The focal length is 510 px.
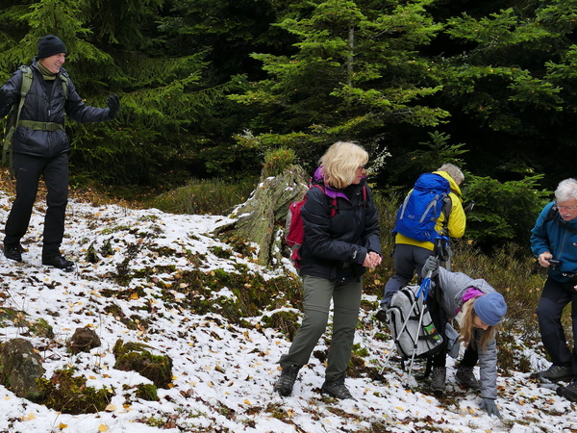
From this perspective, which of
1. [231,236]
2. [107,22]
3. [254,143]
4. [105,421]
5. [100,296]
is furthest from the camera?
[107,22]

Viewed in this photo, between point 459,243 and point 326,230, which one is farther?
point 459,243

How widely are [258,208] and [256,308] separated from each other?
5.44 ft

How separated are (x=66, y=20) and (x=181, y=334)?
23.3ft

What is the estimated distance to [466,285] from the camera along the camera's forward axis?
4781mm

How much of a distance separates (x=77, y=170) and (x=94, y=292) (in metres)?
6.64

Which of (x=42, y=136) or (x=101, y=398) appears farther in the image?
(x=42, y=136)

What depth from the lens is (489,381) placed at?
471 cm

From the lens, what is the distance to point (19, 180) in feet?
17.1

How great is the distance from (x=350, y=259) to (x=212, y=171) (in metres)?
8.86

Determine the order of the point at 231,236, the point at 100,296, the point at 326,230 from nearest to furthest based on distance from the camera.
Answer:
1. the point at 326,230
2. the point at 100,296
3. the point at 231,236

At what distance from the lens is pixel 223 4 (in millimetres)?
11658

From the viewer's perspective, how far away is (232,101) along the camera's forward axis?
11665 mm

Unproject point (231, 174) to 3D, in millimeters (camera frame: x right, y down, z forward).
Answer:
(-1343, -977, 11896)

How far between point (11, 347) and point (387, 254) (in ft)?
19.5

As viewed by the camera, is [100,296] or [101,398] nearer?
[101,398]

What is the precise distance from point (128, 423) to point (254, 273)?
10.8 ft

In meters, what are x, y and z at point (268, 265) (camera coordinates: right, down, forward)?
(-0.26, 0.64, 6.73)

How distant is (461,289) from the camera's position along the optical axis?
15.7 feet

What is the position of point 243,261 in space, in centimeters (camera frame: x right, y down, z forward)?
(-58, 58, 658)

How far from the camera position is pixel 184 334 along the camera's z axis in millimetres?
4941

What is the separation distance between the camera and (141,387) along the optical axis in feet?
12.0

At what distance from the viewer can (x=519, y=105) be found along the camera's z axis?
1066cm
